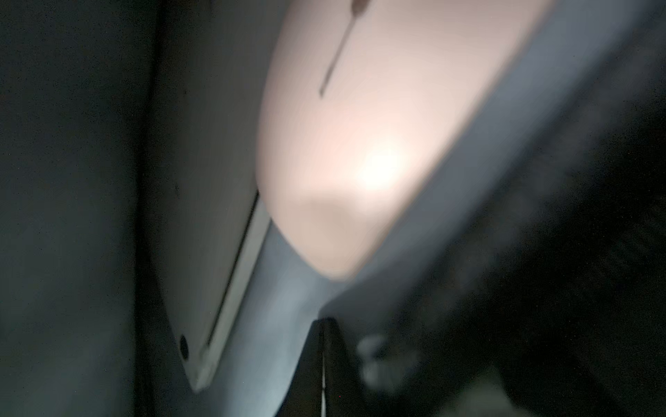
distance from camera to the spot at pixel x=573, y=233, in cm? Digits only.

5.2

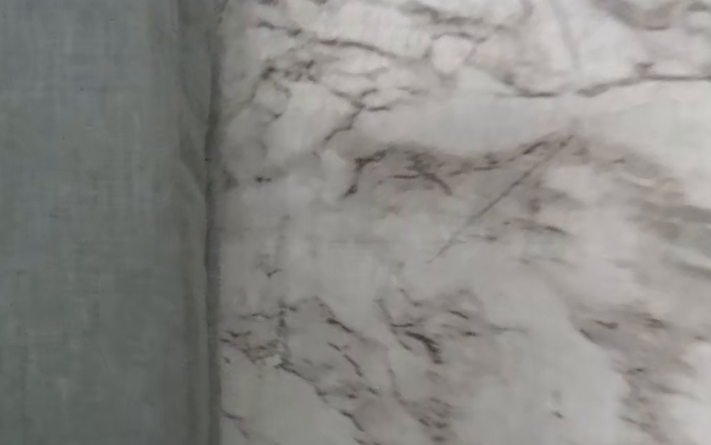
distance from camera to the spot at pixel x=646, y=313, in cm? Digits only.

13.1

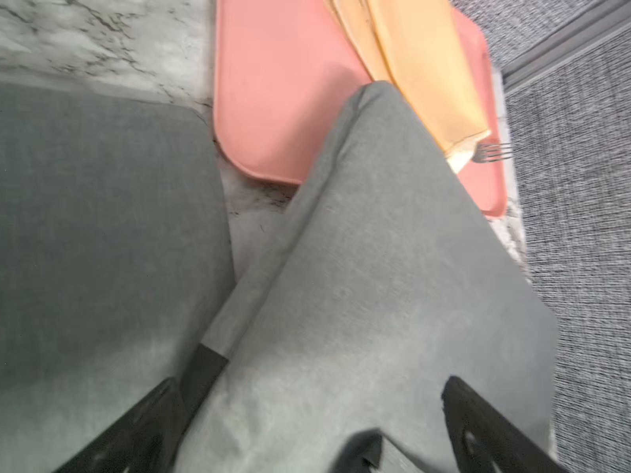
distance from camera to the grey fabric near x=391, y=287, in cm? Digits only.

15.5

